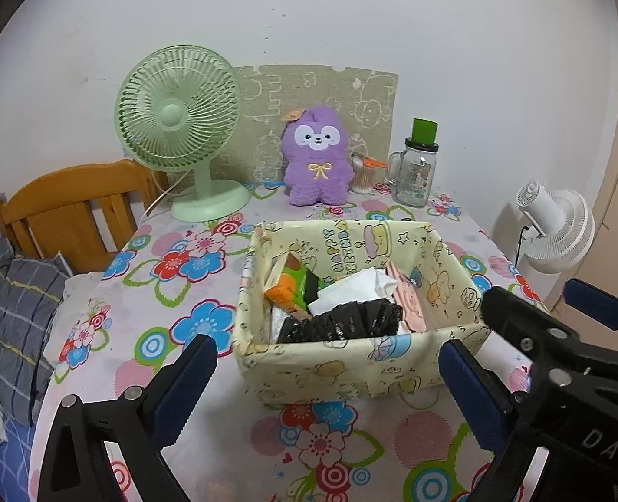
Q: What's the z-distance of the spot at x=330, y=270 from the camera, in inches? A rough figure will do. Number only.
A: 12
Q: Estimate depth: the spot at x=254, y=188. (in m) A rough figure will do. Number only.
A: 0.60
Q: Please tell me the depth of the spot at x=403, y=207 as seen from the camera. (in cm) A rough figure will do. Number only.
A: 53
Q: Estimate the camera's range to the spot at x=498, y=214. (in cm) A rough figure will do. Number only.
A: 72
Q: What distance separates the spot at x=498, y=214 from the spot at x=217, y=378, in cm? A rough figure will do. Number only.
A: 91
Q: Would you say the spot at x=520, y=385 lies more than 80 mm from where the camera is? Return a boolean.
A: True
